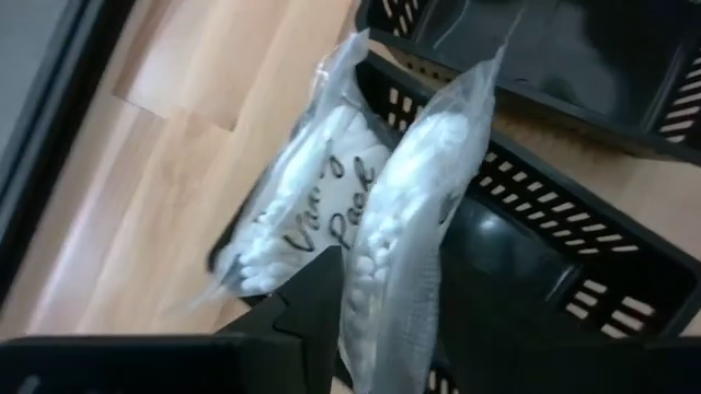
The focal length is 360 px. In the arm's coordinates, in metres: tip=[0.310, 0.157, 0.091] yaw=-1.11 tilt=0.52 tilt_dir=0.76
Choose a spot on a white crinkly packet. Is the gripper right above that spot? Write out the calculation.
White crinkly packet: pixel (397, 257)
Going straight down, the gripper lands at: (386, 262)
Error right in the image ≈ 0.004 m
Error up in the image ≈ 0.002 m
Image right, in the arm's axes = (cos(yaw), sin(yaw)) = (cos(-1.11), sin(-1.11)) = (0.445, -0.896)
Image up, in the arm's axes = (-sin(yaw), cos(yaw)) = (0.896, 0.445)
Move = error right × image right + error up × image up = 0.004 × (0.445, -0.896) + 0.002 × (0.896, 0.445) = (0.004, -0.003) m
Goal = tip + move = (0.310, 0.157) + (0.004, -0.003) = (0.314, 0.154) m
Distance to move = √(0.004² + (-0.003)²) = 0.005 m
Lined up (within 0.02 m)? 0.005 < 0.02, so yes
